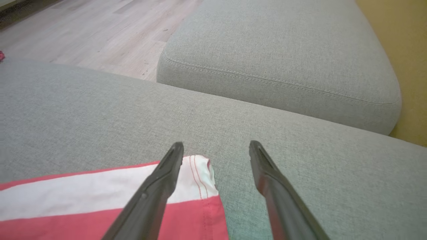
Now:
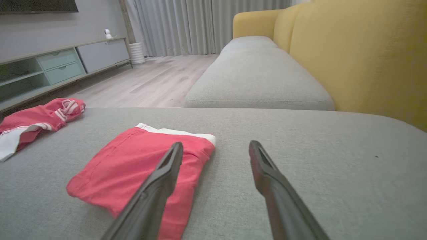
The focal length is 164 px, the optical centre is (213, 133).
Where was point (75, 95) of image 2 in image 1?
[50, 10]
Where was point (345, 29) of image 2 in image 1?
out of view
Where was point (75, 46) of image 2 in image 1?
out of view
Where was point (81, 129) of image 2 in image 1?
out of view
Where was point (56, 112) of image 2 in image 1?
out of view
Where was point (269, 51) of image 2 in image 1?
out of view
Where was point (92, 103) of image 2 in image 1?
[67, 25]
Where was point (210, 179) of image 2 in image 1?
out of view
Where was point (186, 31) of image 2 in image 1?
out of view
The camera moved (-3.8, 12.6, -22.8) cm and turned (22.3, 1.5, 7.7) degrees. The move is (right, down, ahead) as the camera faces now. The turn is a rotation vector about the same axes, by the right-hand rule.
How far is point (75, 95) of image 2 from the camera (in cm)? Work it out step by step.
Match in image 1: (50, 10)
Lens distortion: too large to triangulate
Depth ≈ 188.4 cm
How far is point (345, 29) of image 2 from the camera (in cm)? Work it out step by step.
Match in image 1: out of view, so can't triangulate
Depth ≈ 55.7 cm
